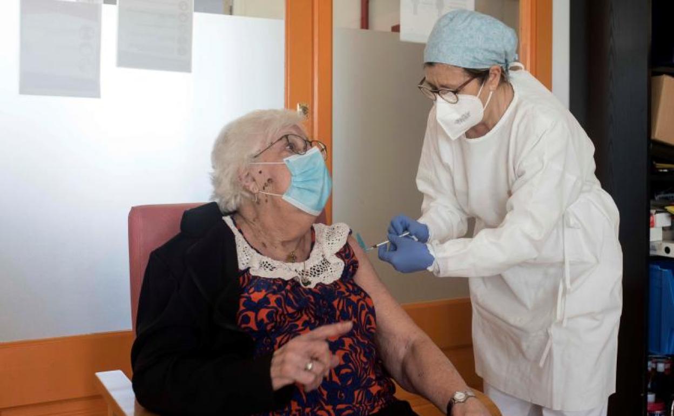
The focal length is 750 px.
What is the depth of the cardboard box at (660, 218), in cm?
277.5
